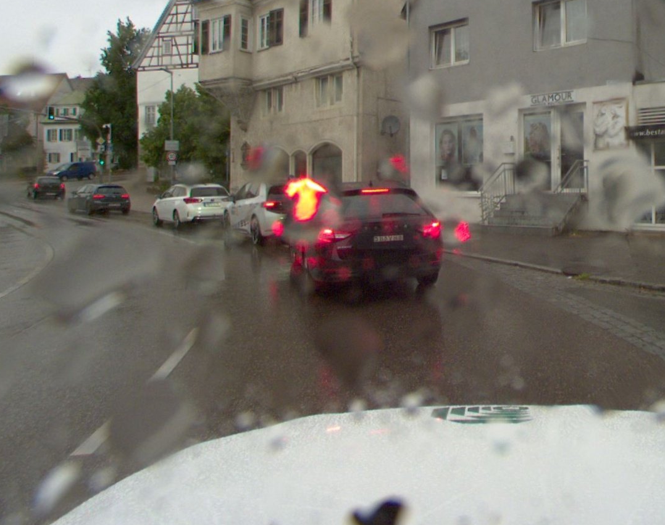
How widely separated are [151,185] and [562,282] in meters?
50.7

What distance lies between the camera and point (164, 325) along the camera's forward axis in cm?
730

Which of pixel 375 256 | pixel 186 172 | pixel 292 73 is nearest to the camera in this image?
pixel 375 256

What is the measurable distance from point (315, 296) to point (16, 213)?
95.7 ft

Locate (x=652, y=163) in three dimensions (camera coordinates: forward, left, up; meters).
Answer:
(12.43, -7.37, 2.17)

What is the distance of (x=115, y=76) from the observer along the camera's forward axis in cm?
7504

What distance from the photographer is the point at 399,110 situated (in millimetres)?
22332

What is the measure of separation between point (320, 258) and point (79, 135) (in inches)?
3052

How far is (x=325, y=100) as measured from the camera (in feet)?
76.0

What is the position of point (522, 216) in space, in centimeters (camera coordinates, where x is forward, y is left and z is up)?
(1455, -485, 110)

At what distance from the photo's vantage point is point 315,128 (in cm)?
2335

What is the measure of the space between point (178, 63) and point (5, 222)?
32196 millimetres

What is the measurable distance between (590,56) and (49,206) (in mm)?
37855

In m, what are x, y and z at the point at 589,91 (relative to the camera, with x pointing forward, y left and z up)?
(13.85, -6.51, 4.23)

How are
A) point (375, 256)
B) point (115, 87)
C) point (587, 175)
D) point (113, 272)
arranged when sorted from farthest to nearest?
point (115, 87), point (587, 175), point (113, 272), point (375, 256)

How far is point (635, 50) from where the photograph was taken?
1296cm

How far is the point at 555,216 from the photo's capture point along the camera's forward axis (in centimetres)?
1369

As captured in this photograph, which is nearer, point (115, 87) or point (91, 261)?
point (91, 261)

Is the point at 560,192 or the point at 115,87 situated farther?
the point at 115,87

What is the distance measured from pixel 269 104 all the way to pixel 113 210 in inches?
371

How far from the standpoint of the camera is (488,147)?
652 inches

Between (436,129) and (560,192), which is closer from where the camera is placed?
(560,192)

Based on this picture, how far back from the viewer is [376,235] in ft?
24.2
